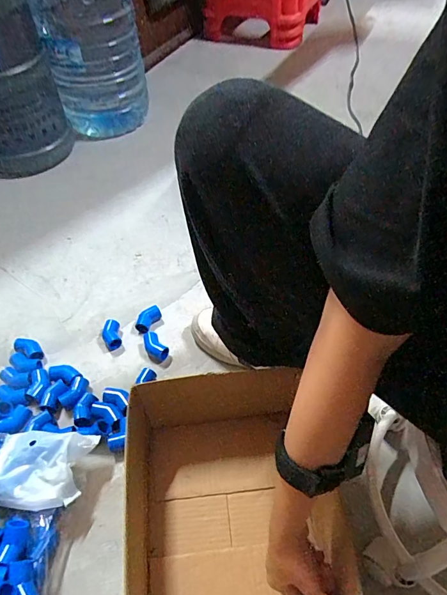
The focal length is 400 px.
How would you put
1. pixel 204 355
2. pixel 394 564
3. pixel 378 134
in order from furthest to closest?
pixel 204 355, pixel 394 564, pixel 378 134

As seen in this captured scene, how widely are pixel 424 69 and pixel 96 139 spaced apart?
1.080 m

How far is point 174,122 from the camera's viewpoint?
1.318 metres

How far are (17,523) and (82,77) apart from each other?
3.227ft

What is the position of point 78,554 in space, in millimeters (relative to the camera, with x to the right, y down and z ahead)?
(-187, 337, 455)

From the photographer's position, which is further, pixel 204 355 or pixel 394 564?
pixel 204 355

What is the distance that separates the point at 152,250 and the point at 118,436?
0.437 metres

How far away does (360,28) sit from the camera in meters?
1.631

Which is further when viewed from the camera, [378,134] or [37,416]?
[37,416]

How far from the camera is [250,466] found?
1.716 feet

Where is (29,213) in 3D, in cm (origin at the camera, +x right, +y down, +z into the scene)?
(-44.8, -17.1, 94.4)

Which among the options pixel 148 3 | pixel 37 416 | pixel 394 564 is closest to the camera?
pixel 394 564

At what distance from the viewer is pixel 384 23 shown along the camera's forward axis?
5.120ft

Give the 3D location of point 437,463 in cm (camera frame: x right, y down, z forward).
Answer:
(19.7, 15.9, 34.8)

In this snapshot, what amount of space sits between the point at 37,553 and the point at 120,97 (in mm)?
1066

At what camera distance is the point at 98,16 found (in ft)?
3.158

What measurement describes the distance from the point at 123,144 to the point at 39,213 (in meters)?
0.377

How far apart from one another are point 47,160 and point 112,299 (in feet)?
1.695

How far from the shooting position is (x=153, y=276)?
0.818 metres

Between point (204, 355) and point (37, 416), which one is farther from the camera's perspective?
point (204, 355)

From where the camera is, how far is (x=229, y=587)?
423mm

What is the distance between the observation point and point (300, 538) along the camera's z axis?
0.350 m

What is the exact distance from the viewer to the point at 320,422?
29.2cm
